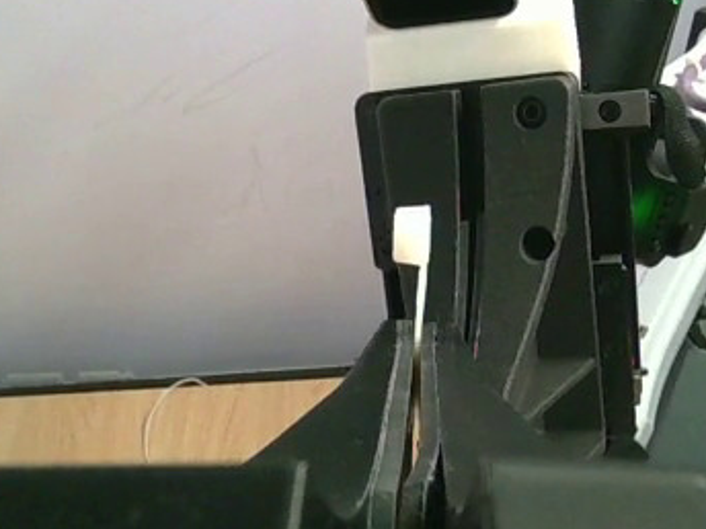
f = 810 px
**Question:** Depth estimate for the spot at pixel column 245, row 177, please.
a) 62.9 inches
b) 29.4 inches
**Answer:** b)

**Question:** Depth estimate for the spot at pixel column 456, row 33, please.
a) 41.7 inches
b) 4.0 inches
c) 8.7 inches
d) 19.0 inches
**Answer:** c)

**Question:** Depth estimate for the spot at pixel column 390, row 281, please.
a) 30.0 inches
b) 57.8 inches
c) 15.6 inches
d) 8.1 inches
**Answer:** d)

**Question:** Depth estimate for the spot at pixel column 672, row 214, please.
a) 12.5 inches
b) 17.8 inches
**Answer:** a)

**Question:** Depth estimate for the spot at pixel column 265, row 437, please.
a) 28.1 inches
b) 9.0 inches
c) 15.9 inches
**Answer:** a)

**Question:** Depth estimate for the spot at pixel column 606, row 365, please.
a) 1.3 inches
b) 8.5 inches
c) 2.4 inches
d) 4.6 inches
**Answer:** b)

